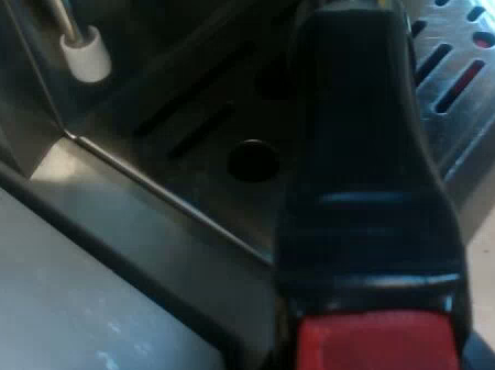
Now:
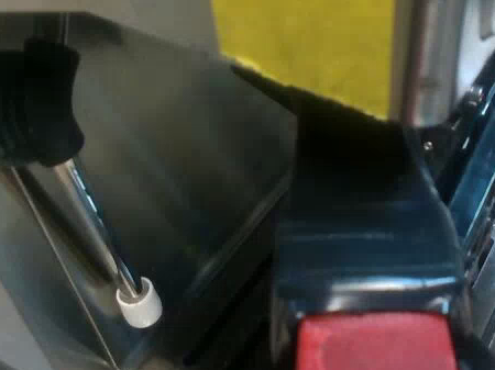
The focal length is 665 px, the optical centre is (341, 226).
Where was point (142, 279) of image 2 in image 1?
[89, 27]
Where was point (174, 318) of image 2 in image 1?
[130, 90]
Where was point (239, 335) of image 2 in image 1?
[196, 115]
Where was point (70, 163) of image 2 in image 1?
out of view
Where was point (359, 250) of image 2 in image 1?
moved
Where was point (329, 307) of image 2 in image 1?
moved
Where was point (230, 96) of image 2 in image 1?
out of view
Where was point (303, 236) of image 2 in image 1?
moved
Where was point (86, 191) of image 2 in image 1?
out of view
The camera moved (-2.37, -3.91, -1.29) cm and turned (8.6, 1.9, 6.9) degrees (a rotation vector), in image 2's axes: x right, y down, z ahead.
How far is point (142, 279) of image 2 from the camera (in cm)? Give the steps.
In image 1: (89, 27)
Lens distortion: small
With the camera's turn undone = (89, 27) rotated by (-8.6, -1.9, -6.9) degrees = (55, 162)
Disparity in y = 162 - 279 = -117 px
Pixels from centre = 162 - 226 = -64 px
Depth = (focal length * move down - pixels from centre * move ahead) / disparity = (665 * (-3.91) - (-64) * (-1.29)) / (-117) = (-2600.15 - 82.56) / (-117) = -2682.71 / (-117) = 22.9 cm
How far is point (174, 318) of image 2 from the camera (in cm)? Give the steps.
In image 1: (130, 90)
Lens distortion: small
With the camera's turn undone = (130, 90) rotated by (-8.6, -1.9, -6.9) degrees = (100, 218)
Disparity in y = 218 - 318 = -100 px
Pixels from centre = 218 - 226 = -8 px
Depth = (focal length * move down - pixels from centre * move ahead) / disparity = (665 * (-3.91) - (-8) * (-1.29)) / (-100) = (-2600.15 - 10.32) / (-100) = -2610.47 / (-100) = 26.1 cm
